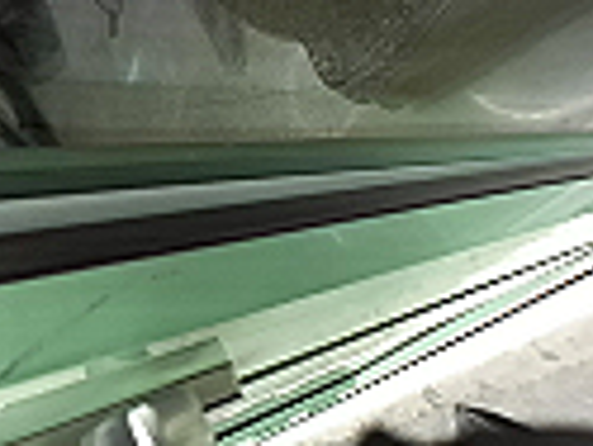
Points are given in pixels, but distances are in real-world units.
How far is the spot at pixel (35, 301) located from the spot at pixel (92, 306)?
about 1.7 centimetres
how far away is the spot at pixel (173, 424) from the camera in this shot
about 16.6 centimetres
Distance of the spot at pixel (92, 306) from the lens?
about 13.4 centimetres
The spot at pixel (40, 287) closer than the spot at pixel (196, 419)?
yes
Is the spot at pixel (7, 306) less than 30 centimetres from the camera?
yes
How far is the spot at pixel (35, 301) from me, looking through this camera?
about 12.5 centimetres
